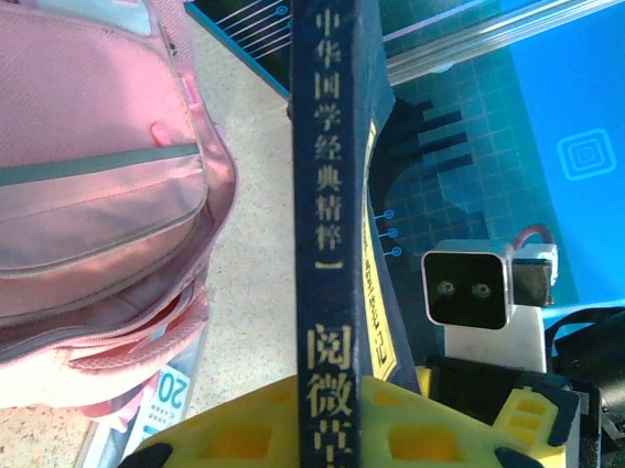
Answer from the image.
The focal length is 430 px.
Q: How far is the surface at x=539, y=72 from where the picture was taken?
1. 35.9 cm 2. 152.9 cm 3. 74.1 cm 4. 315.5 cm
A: 3
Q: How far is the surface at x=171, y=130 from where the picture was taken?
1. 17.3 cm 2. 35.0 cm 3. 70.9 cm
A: 2
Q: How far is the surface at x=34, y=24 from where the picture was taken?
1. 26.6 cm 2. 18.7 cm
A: 1
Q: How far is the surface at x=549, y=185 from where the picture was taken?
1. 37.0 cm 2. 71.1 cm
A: 2
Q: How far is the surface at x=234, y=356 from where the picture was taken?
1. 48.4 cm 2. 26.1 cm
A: 1
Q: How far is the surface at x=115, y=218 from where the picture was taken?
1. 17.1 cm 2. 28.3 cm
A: 2
